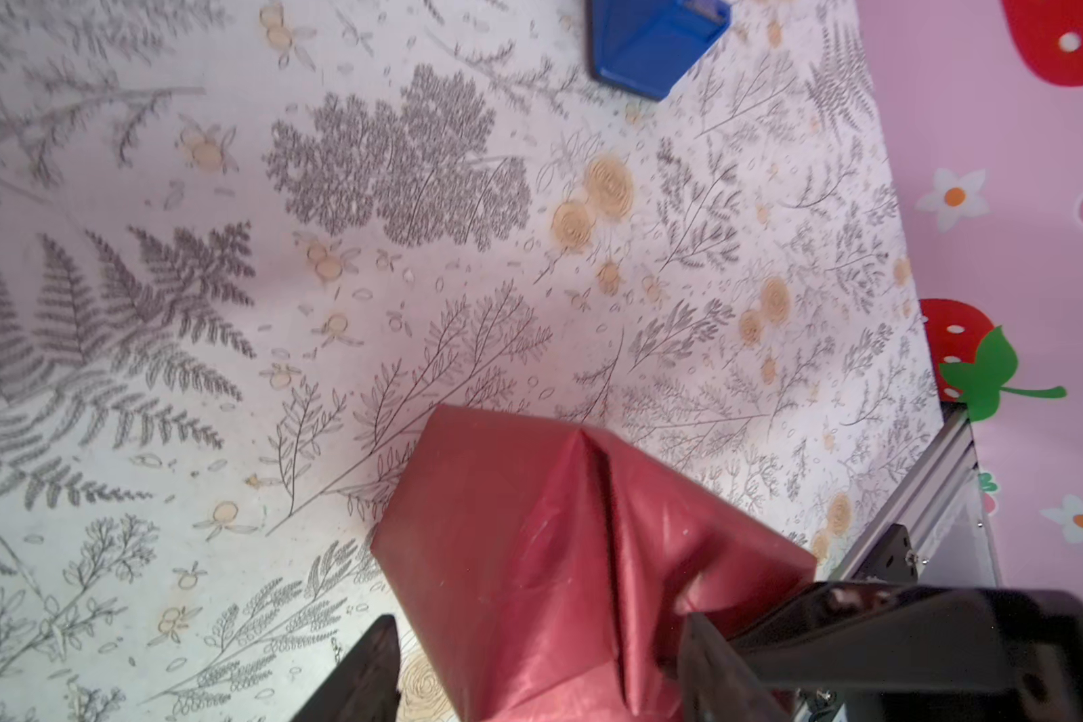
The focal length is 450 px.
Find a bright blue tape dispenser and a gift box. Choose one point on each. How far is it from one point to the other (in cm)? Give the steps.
Bright blue tape dispenser: at (659, 20), depth ≈ 24.8 cm
Gift box: at (550, 550), depth ≈ 11.9 cm
Difference in the image plane ≈ 23.3 cm
Depth difference = 24.8 - 11.9 = 12.9 cm
Distance = √(difference in the image plane² + depth difference²) = √(23.3² + 12.9²) = 26.6 cm
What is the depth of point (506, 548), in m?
0.122
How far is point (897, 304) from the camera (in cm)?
48.8
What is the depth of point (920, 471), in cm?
50.3
